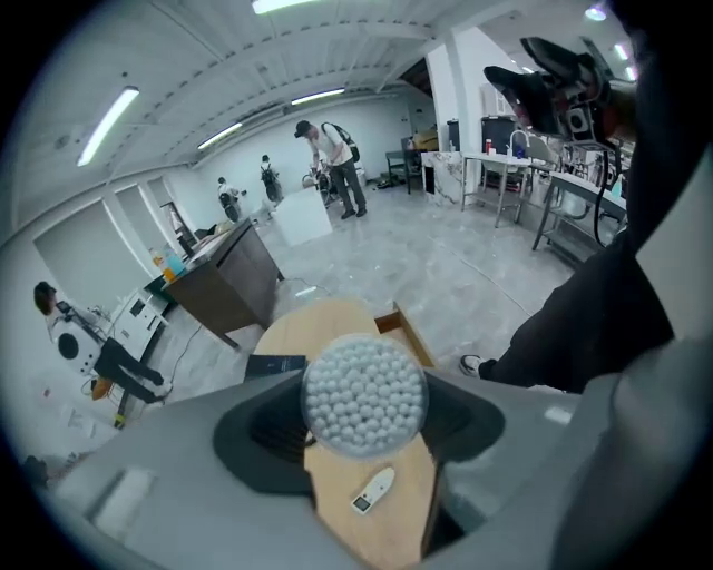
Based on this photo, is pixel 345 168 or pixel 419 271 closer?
pixel 419 271

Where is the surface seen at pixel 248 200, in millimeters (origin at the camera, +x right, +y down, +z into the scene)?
(-3194, -2495, 4077)

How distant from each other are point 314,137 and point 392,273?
208.5cm

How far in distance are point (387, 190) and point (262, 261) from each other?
3365 mm

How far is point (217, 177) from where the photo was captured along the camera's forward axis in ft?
11.153

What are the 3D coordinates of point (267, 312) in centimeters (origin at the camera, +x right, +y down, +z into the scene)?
(-69.3, 20.4, 118.5)

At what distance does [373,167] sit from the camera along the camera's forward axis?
178.47 inches

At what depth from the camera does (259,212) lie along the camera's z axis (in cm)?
429.1

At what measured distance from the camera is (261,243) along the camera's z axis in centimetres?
144.1

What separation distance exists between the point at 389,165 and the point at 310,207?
2697 millimetres

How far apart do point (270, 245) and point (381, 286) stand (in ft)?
7.782

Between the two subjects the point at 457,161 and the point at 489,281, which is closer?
the point at 489,281

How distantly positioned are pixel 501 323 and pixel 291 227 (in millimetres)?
2556

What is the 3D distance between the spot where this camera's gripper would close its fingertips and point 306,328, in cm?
55.9

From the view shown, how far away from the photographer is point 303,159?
150.02 inches

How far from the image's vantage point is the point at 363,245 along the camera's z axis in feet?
6.213

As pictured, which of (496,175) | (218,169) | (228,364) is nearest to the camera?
(228,364)

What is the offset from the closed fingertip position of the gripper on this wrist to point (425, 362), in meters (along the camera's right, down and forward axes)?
(0.215, 0.203, 0.398)

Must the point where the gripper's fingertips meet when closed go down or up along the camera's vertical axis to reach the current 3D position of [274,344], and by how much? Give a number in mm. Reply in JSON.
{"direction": "down", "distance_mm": 176}

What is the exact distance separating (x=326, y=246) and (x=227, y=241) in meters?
1.280

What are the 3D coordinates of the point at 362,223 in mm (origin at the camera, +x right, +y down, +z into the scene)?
(67, -938, 2403)

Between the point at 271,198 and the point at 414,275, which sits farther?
the point at 271,198

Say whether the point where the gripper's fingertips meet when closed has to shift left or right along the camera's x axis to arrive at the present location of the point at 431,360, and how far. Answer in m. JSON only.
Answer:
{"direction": "right", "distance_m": 0.216}

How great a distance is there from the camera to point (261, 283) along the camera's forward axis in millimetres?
1228

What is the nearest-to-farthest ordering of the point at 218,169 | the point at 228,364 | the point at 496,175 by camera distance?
the point at 228,364 → the point at 496,175 → the point at 218,169

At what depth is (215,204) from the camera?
368.6cm

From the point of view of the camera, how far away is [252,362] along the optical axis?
439 millimetres
